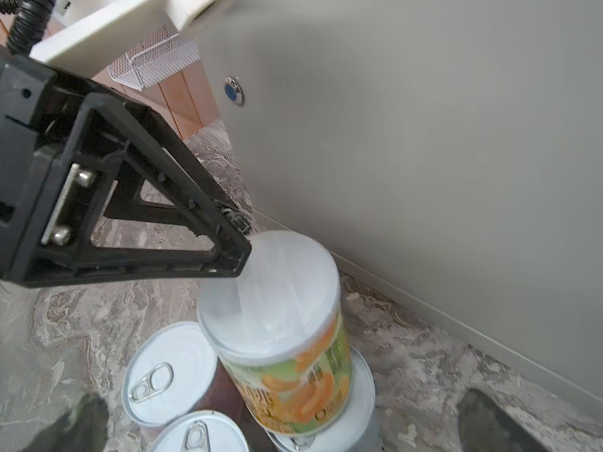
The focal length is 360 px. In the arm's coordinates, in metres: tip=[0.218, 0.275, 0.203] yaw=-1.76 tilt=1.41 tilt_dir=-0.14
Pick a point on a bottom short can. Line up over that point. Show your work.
Bottom short can: at (338, 442)
Where the gripper would land: below the picture
Gap right in the picture ≈ 0.002 m
Gap up in the picture ≈ 0.044 m
Picture right, in the arm's axes = (cos(yaw), sin(yaw)) = (cos(-1.76), sin(-1.76)) = (-0.188, -0.982)
Picture up, in the arm's axes = (-sin(yaw), cos(yaw)) = (0.982, -0.188)
Move = gap right · picture right + gap up · picture up = 0.002 · (-0.188, -0.982) + 0.044 · (0.982, -0.188) = (0.043, -0.010) m
New position = tip + move = (0.218, 0.275) + (0.043, -0.010) = (0.261, 0.265) m
Length of the move = √(0.043² + (-0.010)²) = 0.044 m
Lined up before the move (within 0.02 m)? 0.044 ≥ 0.02, so no
